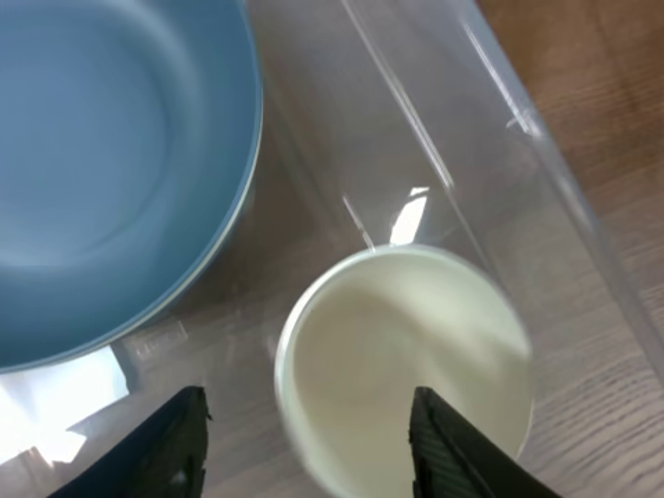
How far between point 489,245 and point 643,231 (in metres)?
0.10

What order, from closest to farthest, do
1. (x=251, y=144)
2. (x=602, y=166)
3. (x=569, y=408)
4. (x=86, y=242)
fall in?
(x=251, y=144)
(x=86, y=242)
(x=569, y=408)
(x=602, y=166)

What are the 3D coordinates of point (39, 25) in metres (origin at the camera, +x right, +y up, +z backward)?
(-0.135, 0.103, -0.200)

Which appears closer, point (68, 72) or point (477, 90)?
point (68, 72)

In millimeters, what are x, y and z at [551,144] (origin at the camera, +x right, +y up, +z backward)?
(130, 62, -272)

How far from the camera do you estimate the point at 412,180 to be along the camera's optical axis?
0.26 metres

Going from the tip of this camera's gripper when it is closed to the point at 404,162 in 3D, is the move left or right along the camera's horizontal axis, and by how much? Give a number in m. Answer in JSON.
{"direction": "right", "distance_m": 0.046}

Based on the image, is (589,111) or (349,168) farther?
(589,111)

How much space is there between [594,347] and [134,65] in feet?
0.93

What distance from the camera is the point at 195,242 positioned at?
18.0cm

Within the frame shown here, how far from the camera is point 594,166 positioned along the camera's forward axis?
0.27 meters

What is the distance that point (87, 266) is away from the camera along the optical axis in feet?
0.65

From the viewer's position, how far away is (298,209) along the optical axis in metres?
0.24

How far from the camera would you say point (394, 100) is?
0.26m

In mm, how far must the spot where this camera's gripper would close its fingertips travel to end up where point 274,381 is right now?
143

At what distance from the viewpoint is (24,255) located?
19.6 centimetres

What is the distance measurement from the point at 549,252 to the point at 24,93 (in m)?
0.28

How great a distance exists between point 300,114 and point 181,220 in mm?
96

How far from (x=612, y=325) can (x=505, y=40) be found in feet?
0.59

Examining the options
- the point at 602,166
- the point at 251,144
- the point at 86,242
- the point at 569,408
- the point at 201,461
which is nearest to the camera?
the point at 201,461

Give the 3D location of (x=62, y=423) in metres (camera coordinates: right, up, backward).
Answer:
(-0.129, -0.084, -0.208)

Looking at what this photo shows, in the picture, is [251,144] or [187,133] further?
[187,133]

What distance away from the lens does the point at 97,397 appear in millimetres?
212

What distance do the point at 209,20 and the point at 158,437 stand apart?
168 millimetres

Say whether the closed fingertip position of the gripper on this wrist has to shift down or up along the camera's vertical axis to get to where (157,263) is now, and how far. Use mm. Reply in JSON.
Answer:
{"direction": "up", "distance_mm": 28}

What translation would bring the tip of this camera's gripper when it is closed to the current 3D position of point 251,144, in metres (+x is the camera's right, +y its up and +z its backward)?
(-0.026, 0.074, -0.075)

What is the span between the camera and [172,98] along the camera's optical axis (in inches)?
8.02
